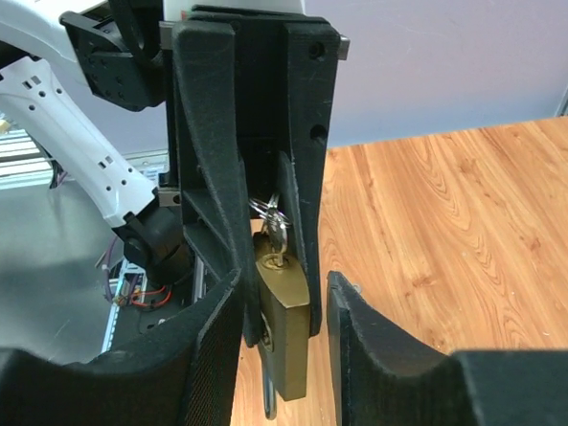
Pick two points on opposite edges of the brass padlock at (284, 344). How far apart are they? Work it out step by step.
Real span ≈ 5.4 cm
Edge pixels: (281, 259), (287, 400)
Apparent span = sqrt((287 - 281)^2 + (400 - 259)^2) = 141 px
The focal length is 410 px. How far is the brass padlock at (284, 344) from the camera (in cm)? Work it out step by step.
Depth = focal length * real span / apparent span = 410 * 5.4 / 141 = 15.7 cm
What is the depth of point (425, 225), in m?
0.641
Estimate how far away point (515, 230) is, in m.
0.621
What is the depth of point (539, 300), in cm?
54.1
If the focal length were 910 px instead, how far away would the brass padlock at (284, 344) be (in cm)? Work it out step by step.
Depth = focal length * real span / apparent span = 910 * 5.4 / 141 = 34.9 cm
